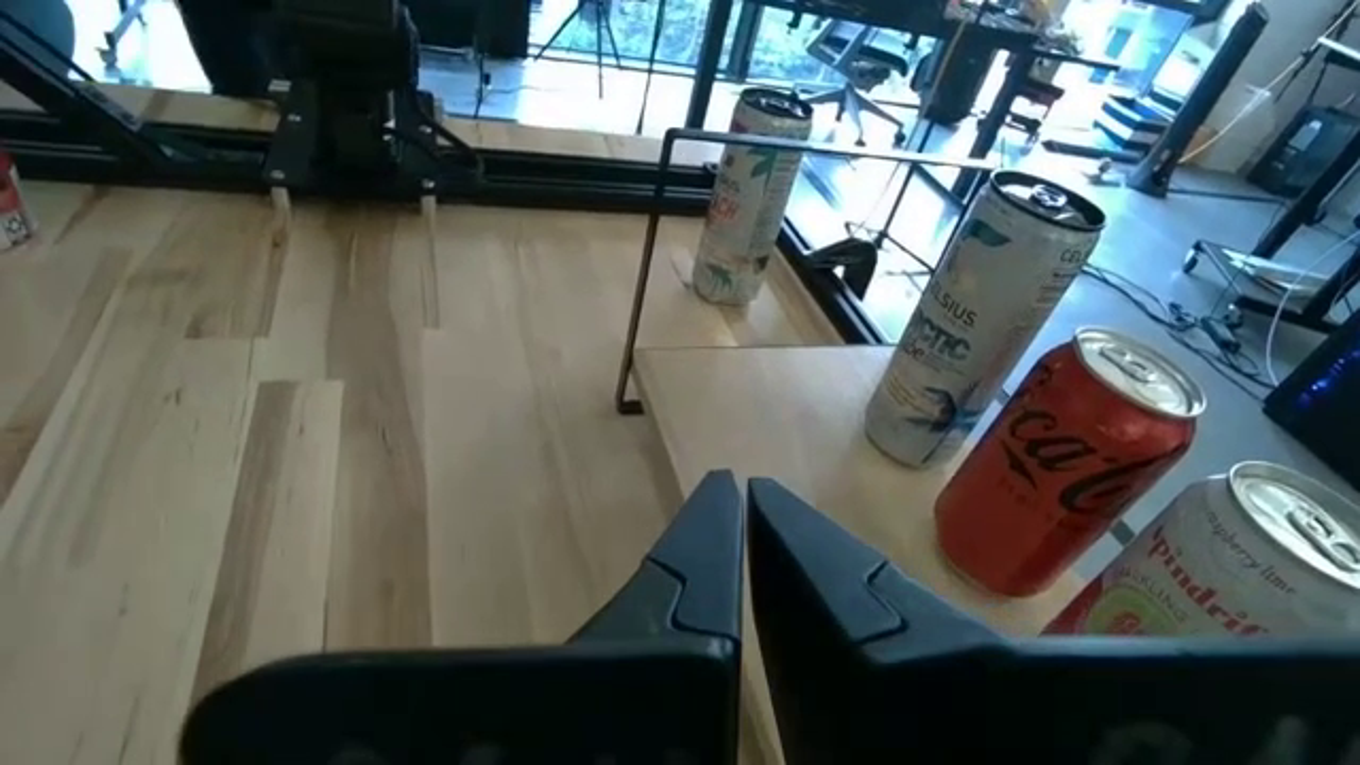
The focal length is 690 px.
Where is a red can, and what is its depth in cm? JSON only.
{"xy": [1089, 436], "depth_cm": 26.8}
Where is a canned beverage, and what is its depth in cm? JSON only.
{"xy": [15, 222], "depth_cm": 41.9}
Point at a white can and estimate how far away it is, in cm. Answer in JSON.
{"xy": [1239, 566], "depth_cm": 22.1}
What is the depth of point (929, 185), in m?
3.385
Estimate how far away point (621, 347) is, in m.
0.492
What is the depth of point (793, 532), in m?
0.082
